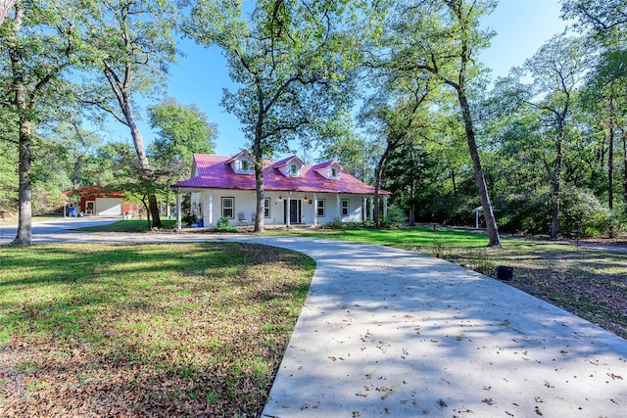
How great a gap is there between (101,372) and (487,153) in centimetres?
2030

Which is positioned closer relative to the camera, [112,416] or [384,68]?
[112,416]

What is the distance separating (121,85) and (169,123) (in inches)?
581

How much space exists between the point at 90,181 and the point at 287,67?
1013 inches

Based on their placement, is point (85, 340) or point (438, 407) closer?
point (438, 407)

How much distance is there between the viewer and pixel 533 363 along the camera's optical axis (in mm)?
2723

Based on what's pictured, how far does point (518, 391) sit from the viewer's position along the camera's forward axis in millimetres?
2305

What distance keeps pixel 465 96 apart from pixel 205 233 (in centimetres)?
1410

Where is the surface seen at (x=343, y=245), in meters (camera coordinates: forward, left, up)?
(10.75, -1.18, -1.44)

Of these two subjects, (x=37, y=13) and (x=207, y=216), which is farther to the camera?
(x=207, y=216)

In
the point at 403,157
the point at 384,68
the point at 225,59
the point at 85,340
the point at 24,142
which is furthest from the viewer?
the point at 403,157

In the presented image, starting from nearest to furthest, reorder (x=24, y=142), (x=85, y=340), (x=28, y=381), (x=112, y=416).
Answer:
(x=112, y=416)
(x=28, y=381)
(x=85, y=340)
(x=24, y=142)

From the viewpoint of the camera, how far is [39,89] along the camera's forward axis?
8820 millimetres

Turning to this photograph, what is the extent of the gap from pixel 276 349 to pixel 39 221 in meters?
31.4

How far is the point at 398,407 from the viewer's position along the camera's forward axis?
209 centimetres

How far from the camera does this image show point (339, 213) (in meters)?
21.7

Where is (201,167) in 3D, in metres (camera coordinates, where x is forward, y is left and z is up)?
(18.56, 7.68, 2.82)

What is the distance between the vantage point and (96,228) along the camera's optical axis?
56.1 feet

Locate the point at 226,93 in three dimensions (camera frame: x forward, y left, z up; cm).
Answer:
(1443, 462, 615)

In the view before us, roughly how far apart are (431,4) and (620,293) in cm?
1068

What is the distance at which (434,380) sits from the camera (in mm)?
2432

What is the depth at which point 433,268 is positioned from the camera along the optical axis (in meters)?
6.77

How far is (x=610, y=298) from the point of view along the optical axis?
15.9 feet
